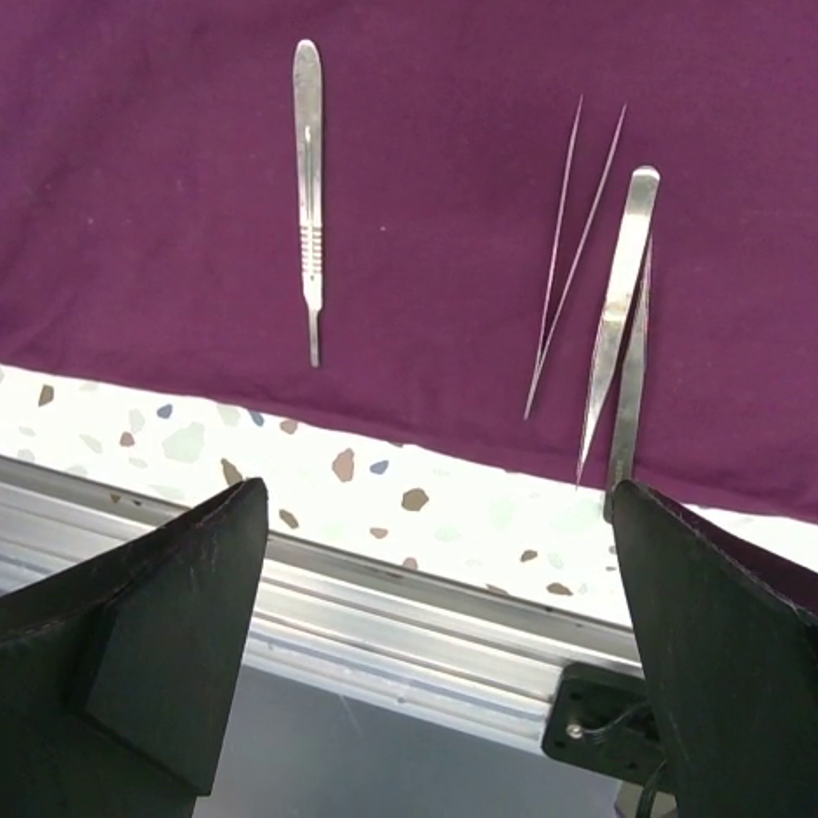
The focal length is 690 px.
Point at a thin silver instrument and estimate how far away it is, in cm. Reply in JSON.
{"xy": [309, 67], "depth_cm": 26.5}
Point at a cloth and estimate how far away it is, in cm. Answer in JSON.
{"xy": [808, 115], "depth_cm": 23.4}
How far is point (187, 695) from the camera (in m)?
0.102
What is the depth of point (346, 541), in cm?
37.2
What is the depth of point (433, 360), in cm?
30.6
